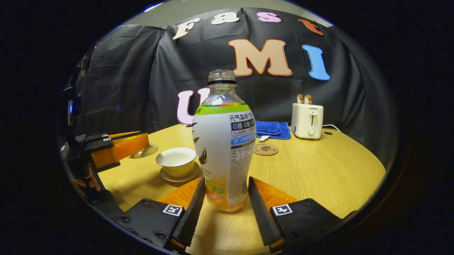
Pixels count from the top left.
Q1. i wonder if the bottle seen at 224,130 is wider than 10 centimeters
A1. No

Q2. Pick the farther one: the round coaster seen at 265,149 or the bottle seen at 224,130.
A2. The round coaster

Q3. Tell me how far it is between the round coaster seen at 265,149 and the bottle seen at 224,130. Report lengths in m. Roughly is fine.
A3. Roughly 0.32 meters

